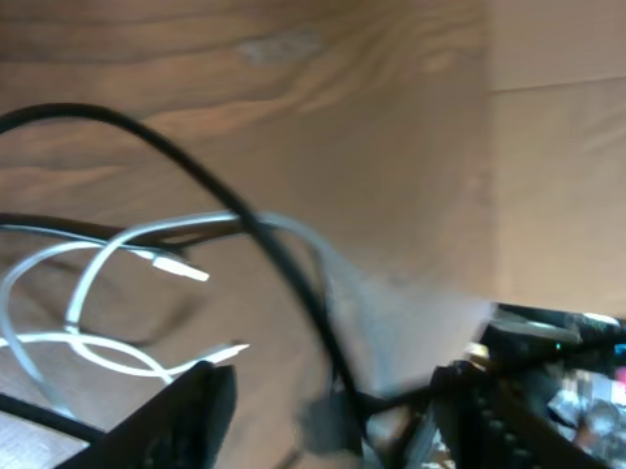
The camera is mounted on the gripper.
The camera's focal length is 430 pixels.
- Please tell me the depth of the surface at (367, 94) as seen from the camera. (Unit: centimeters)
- 37.9cm
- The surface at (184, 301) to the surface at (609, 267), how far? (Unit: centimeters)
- 72.2cm
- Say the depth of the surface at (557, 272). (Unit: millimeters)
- 735mm
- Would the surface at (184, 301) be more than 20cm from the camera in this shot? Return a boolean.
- true
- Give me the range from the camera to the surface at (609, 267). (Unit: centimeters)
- 68.3cm
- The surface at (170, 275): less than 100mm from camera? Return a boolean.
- false
